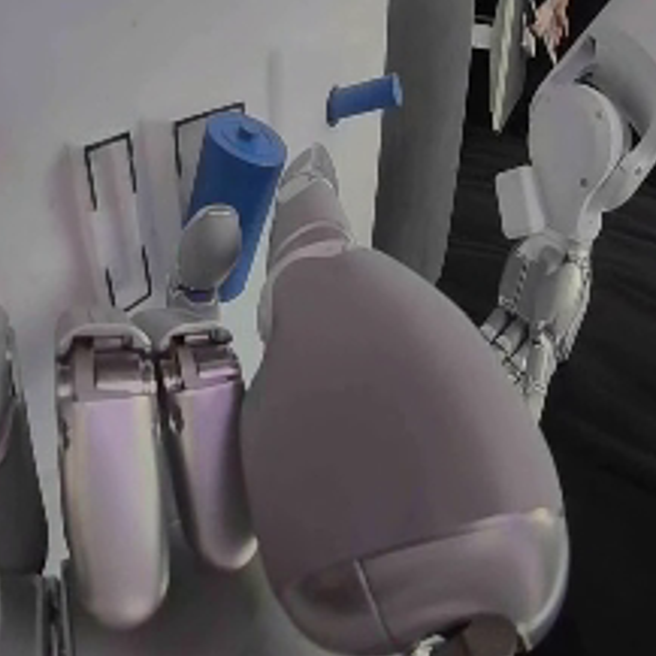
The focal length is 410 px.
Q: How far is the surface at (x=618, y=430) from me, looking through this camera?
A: 38.5 inches
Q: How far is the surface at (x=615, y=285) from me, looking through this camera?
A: 55.8 inches
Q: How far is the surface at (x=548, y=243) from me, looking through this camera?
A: 13.6 inches
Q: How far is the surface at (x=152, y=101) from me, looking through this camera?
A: 5.4 inches
